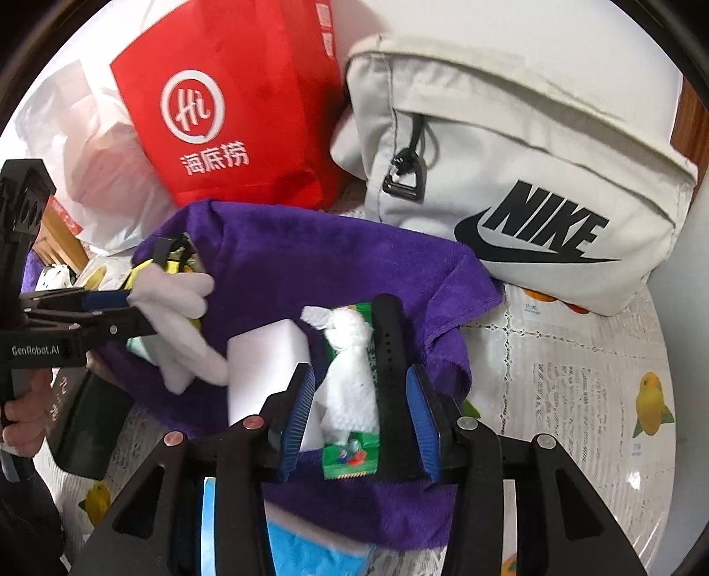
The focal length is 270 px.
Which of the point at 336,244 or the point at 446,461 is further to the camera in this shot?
the point at 336,244

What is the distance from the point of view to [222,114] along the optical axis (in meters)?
0.185

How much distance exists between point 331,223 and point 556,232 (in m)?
0.184

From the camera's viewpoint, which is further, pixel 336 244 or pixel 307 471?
pixel 336 244

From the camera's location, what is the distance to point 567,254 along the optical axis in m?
0.159

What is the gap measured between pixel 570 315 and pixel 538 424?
0.111m

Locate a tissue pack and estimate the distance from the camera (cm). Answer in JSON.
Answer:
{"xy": [352, 461], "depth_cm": 14.1}

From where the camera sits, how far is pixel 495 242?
17.9 cm

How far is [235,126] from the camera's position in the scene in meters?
0.196

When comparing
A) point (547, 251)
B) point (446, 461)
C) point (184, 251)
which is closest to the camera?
point (446, 461)

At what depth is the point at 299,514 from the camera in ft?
0.346

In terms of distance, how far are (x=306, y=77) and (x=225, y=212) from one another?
169mm

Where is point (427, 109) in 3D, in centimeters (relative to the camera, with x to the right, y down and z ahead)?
(4.4, -12.7, 14.4)

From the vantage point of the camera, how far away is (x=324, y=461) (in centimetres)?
14.4

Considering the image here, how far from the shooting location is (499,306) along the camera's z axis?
0.206 m

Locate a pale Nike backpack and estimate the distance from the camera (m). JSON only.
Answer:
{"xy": [532, 154], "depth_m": 0.133}

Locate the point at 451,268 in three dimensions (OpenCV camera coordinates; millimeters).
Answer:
(68, -24, 195)

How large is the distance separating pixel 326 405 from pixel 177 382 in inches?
4.53

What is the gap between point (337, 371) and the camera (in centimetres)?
16.0
